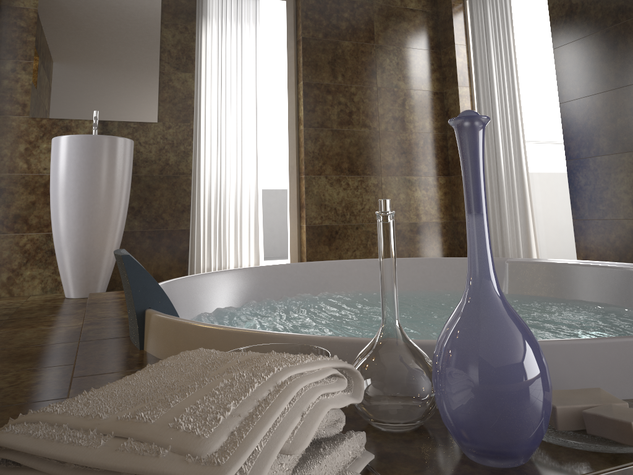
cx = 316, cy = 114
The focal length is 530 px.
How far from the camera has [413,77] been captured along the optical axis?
444cm

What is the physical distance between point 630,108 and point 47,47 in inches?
138

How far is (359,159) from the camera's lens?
4109 millimetres

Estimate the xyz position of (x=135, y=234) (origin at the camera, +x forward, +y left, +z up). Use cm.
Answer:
(343, 116, -77)

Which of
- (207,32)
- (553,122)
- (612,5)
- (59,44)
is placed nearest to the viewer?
(612,5)

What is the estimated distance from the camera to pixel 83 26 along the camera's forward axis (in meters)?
3.54

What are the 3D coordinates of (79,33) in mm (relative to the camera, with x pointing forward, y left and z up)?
(3527, 1565, 533)

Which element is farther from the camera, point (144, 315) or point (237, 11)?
point (237, 11)

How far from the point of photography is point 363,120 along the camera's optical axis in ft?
13.7

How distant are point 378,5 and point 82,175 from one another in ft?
8.68

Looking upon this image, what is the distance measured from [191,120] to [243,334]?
287 centimetres

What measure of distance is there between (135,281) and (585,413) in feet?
3.05

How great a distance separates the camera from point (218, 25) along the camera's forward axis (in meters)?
3.86

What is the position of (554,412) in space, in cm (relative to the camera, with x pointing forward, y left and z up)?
(67, -30, -37)

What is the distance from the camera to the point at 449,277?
2405mm

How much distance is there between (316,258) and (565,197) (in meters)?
1.95

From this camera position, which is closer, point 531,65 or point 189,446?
point 189,446

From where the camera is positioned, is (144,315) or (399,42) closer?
(144,315)

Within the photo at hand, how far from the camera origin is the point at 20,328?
6.99ft

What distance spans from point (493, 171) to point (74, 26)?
9.96ft

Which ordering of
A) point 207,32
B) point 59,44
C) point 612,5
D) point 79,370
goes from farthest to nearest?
point 207,32 → point 59,44 → point 612,5 → point 79,370

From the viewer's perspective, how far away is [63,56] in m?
3.46

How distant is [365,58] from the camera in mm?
4299
